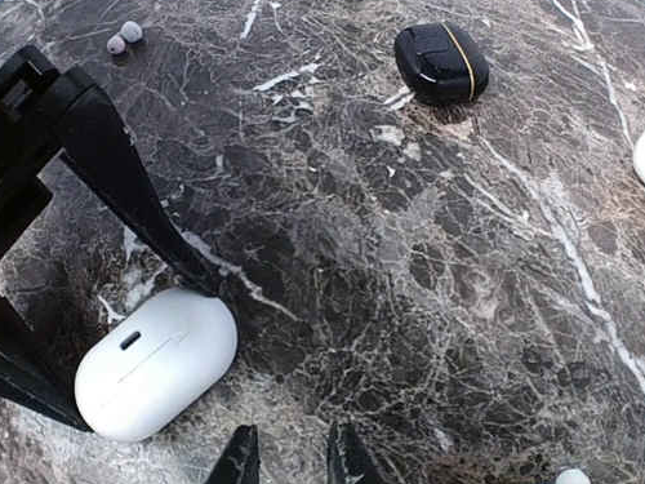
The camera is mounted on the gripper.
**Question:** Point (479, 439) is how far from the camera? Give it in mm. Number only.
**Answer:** 138

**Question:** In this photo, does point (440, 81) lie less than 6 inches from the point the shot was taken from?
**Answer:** No.

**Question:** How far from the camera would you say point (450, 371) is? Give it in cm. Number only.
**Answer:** 15.1

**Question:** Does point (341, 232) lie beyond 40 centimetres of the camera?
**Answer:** No.

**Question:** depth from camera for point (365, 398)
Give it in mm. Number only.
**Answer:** 149

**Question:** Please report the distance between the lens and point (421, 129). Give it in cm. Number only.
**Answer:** 20.6

